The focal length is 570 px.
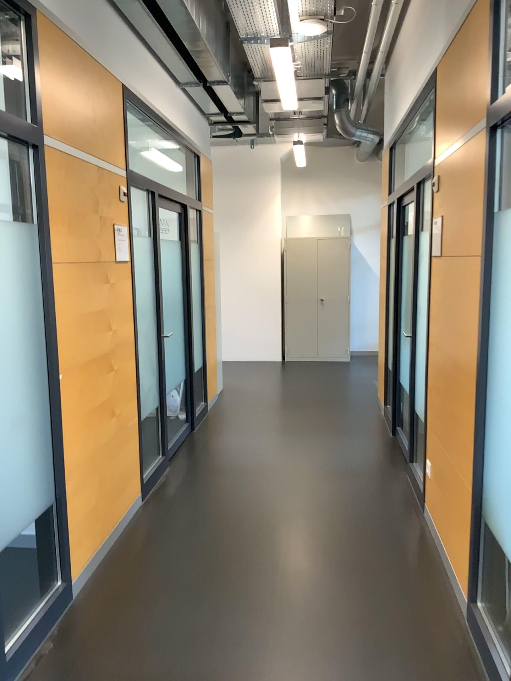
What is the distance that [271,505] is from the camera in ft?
11.8

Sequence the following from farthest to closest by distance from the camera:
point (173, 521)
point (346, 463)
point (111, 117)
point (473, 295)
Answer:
point (346, 463) > point (173, 521) > point (111, 117) > point (473, 295)

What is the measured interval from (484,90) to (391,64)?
9.18 ft

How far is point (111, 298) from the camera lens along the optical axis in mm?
3184

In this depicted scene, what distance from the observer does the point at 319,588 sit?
8.87 feet

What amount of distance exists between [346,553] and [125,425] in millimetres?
1445

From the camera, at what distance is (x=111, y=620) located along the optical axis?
249 cm

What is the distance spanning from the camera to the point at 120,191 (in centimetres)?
328

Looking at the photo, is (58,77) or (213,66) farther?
(213,66)

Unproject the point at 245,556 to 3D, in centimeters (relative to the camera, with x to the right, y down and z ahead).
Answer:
(-5, 118, 300)

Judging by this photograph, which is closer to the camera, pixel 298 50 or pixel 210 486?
pixel 210 486

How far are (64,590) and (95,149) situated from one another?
2.17 m

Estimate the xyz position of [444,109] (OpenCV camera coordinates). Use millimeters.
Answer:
(960, -1132, 2859)

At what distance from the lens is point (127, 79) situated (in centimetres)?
359

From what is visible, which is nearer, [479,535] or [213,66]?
[479,535]

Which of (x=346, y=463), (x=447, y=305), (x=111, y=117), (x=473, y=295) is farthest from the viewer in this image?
(x=346, y=463)

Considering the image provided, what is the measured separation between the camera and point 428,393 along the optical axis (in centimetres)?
326

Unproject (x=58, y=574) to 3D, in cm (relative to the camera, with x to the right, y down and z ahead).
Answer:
(-89, 110, 258)

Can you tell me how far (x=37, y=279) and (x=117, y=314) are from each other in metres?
0.93

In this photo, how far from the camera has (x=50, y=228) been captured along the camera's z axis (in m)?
2.42

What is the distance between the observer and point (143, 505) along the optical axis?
3635mm

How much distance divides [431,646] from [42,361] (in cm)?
198

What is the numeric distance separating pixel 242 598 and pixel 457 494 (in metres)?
1.15
